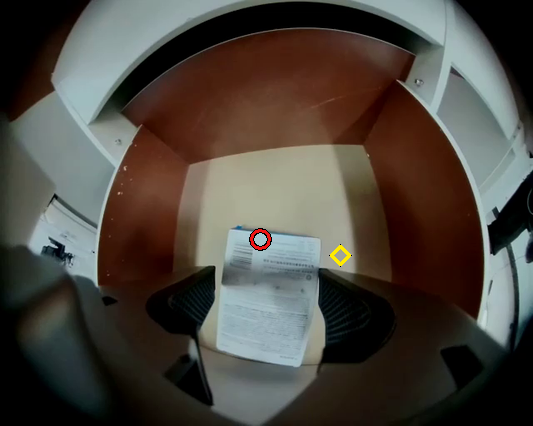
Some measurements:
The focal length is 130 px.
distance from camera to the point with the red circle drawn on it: 3 in
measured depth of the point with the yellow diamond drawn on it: 4 in
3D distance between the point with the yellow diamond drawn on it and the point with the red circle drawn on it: 3 in
